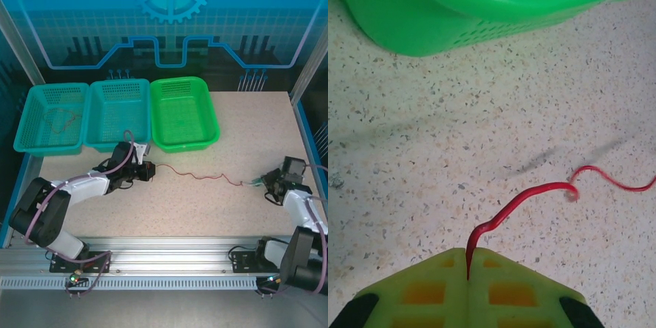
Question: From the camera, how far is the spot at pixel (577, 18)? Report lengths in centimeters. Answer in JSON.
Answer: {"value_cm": 30.0}

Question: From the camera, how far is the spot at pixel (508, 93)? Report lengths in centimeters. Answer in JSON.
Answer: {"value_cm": 22.1}

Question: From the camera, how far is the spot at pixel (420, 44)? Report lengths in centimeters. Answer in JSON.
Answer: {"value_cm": 15.5}

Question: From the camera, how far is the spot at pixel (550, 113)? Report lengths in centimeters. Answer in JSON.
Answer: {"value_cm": 24.2}

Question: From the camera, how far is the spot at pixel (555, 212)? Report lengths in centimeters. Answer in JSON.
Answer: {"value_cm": 21.9}

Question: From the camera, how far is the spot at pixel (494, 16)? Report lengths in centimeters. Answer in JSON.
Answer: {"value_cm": 10.0}

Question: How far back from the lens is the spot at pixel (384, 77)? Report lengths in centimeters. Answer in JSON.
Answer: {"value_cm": 16.7}

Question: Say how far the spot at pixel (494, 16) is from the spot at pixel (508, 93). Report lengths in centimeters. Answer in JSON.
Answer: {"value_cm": 12.2}

